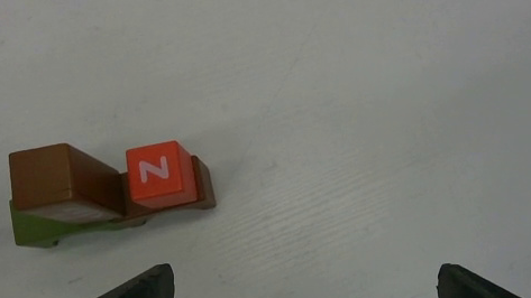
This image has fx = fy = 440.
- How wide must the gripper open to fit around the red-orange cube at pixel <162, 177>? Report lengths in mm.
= 35
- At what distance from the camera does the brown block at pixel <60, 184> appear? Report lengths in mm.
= 205
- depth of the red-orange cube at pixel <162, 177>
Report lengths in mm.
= 234
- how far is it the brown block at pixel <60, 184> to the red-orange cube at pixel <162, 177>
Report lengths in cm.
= 4.9
